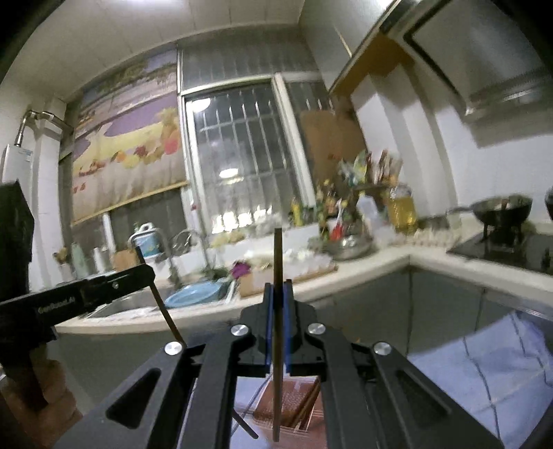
how far is it the basket at pixel (x=293, y=404) to the spot at (x=232, y=144)
(in inches) Return JSON. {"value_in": 60.0}
Tell me how far into the scene the spot at (x=235, y=273) sits, measured from the camera. (in inches) Return JSON. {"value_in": 39.6}
Is the spot at (x=235, y=73) more than 94 inches from where the picture was taken? Return JSON. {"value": false}
How far back from the basket at pixel (x=293, y=404) is the spot at (x=232, y=144) along the optical axis? (in inches) Return JSON. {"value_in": 44.8}
what depth is the spot at (x=324, y=78) at
(in inches) Return JSON. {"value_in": 47.0}
i need the depth for the spot at (x=422, y=125)
(in inches) Return JSON. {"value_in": 34.8}
Give me the depth of the spot at (x=237, y=219). (in inches) Return JSON. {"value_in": 55.7}
